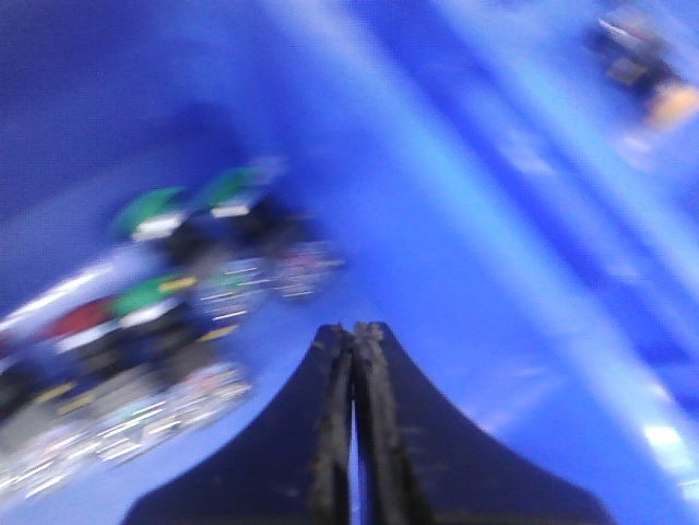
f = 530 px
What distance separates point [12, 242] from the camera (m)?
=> 0.29 m
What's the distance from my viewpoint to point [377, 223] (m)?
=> 0.23 m
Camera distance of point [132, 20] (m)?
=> 0.22 m
